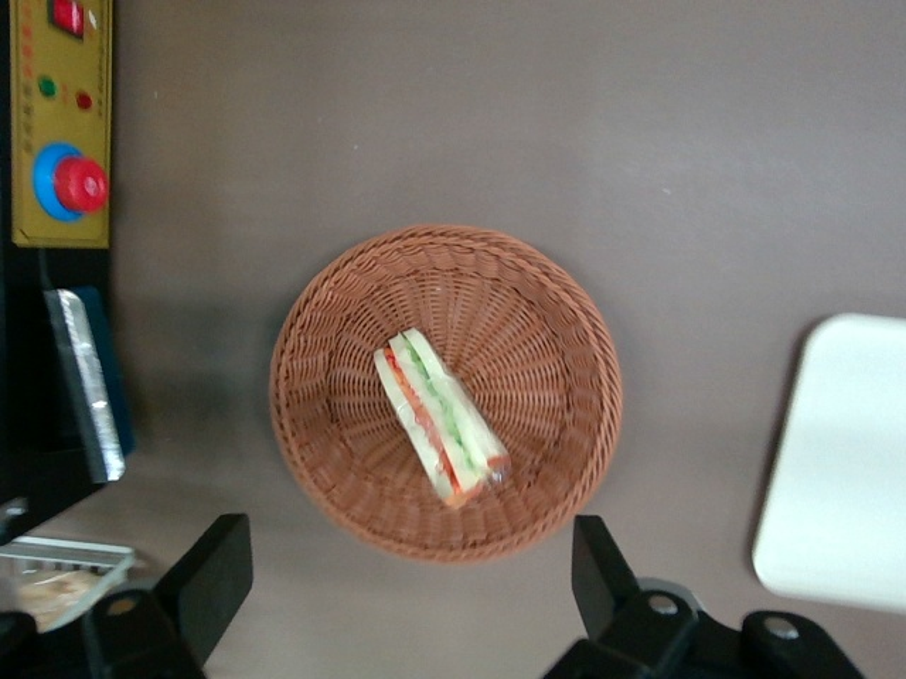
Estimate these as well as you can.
**Question:** Return the name of the smaller real object: the basket located at column 517, row 331 or the sandwich.
**Answer:** the sandwich

**Question:** vertically in the picture, does the basket located at column 517, row 331 go down or up to reach the sandwich?
**Answer:** down

